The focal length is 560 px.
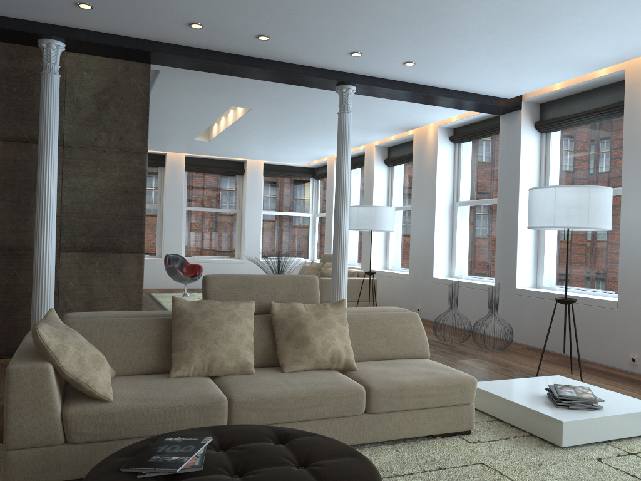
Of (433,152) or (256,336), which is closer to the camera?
(256,336)

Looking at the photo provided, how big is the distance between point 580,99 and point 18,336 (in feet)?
21.2

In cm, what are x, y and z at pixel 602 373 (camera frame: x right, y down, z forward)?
(270, 128, 532)

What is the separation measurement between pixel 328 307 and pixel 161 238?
9604 millimetres

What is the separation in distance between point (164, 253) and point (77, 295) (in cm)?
698

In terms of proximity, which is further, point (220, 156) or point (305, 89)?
point (220, 156)

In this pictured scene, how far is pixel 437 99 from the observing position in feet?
21.4

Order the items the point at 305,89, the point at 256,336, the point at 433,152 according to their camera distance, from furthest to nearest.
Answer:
the point at 433,152 > the point at 305,89 > the point at 256,336

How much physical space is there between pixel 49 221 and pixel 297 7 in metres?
2.86

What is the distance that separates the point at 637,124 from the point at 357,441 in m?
4.33

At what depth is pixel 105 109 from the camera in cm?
543

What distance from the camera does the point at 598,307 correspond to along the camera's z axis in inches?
227

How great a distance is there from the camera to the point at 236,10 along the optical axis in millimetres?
4438

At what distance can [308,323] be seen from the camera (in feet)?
11.4

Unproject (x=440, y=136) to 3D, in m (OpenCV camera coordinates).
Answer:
(1.85, -1.61, 8.55)

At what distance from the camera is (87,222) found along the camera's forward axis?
5.38 m

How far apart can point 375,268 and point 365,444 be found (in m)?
7.35

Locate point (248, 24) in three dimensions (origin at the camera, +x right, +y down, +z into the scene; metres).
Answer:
(-0.61, -1.83, 4.70)

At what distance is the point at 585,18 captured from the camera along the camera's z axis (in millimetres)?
4361

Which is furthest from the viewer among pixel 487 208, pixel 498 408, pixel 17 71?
pixel 487 208

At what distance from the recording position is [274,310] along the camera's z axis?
3.53 metres

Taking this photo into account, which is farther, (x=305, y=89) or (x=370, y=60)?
(x=305, y=89)

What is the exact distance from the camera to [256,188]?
13038mm
